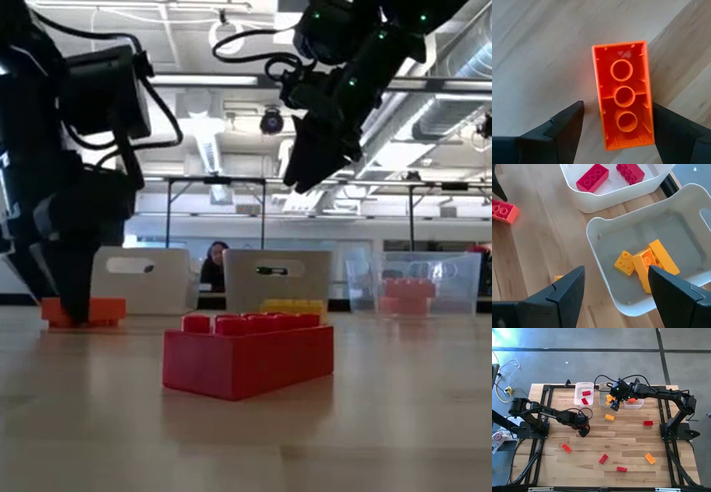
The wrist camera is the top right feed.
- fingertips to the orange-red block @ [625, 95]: 0.02 m
